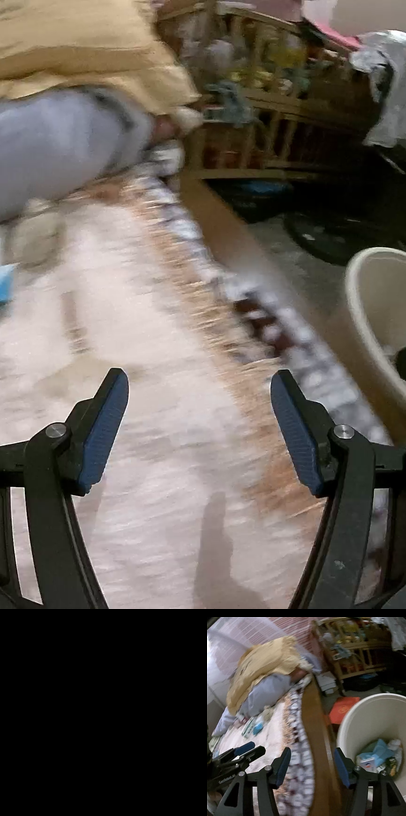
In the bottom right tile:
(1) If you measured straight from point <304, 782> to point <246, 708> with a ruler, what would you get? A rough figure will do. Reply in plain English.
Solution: Just about 53 cm.
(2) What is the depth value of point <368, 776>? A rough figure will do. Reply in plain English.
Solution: About 6 cm.
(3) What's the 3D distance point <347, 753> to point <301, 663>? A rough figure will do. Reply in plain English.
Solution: ~42 cm
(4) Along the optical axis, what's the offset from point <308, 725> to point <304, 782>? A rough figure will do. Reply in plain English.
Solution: Around -11 cm, I think.
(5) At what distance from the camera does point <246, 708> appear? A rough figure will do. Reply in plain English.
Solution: It's about 49 cm away.
